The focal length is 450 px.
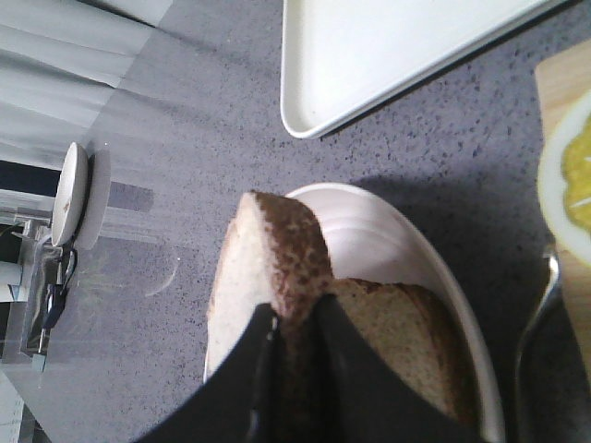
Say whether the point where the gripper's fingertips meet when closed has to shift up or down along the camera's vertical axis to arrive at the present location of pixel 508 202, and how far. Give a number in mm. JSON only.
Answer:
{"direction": "up", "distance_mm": 35}

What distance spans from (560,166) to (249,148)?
240 mm

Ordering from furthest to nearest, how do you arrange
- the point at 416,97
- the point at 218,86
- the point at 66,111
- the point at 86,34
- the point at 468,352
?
the point at 66,111, the point at 86,34, the point at 218,86, the point at 416,97, the point at 468,352

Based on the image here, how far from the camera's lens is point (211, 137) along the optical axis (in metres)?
0.414

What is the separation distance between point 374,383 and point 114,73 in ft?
2.730

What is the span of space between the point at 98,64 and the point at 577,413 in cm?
81.6

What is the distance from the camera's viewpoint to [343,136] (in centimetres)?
25.3

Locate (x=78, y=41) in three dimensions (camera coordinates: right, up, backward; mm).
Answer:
(-334, 265, -716)

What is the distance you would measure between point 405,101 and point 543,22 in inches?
2.56

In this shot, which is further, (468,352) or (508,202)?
(508,202)

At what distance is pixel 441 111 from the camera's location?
200mm

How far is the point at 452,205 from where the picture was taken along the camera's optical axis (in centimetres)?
18.5

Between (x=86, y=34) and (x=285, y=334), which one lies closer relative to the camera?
(x=285, y=334)

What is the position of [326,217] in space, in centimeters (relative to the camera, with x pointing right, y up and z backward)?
(1.7, -0.3, -23.0)

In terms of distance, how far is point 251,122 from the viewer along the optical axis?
0.352m

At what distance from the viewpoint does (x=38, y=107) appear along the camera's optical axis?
915 millimetres

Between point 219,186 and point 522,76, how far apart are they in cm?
25.4

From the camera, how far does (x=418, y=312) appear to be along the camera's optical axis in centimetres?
16.3

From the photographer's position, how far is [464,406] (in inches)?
5.78

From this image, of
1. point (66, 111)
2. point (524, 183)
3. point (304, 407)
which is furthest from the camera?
point (66, 111)

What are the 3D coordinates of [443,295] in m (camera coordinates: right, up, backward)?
(0.053, -0.030, -0.161)

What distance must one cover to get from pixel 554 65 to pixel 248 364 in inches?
5.28

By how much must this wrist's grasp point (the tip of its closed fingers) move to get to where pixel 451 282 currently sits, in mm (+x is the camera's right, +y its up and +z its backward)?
(47, 9, -29)

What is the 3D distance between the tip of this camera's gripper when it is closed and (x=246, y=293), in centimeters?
2.6

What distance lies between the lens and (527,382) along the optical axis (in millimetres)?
146

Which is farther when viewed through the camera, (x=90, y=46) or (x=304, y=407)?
(x=90, y=46)

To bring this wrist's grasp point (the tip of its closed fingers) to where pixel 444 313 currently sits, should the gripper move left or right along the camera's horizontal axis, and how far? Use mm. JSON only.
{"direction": "right", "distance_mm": 50}
